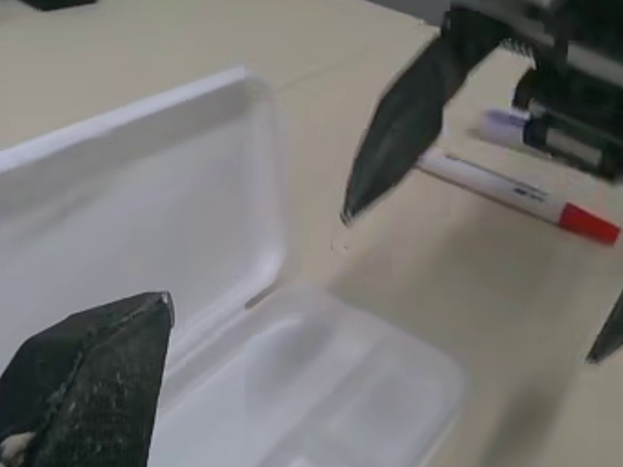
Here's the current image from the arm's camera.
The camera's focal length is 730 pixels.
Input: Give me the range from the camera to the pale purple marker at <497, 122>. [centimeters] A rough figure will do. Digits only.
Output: 48
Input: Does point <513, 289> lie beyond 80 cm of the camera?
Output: no
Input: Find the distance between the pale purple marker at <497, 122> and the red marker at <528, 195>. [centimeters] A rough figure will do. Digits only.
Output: 9
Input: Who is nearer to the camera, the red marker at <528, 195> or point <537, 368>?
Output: point <537, 368>
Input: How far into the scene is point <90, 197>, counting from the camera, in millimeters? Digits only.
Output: 213
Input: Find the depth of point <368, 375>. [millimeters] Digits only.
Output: 276
